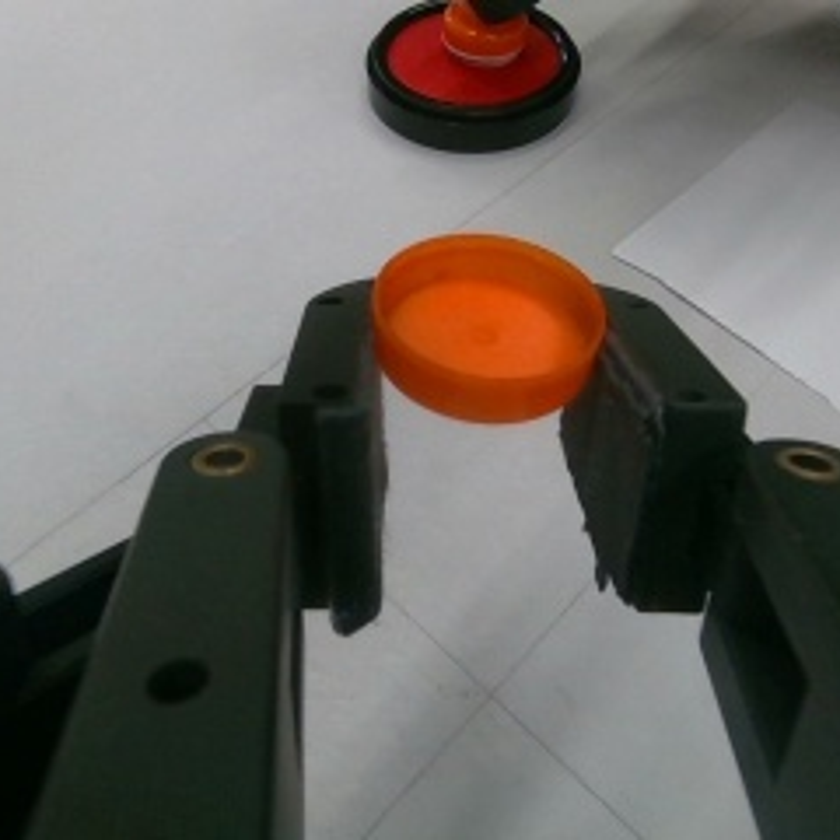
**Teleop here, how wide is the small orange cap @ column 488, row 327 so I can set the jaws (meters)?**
0.031

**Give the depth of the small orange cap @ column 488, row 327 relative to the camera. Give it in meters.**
0.105

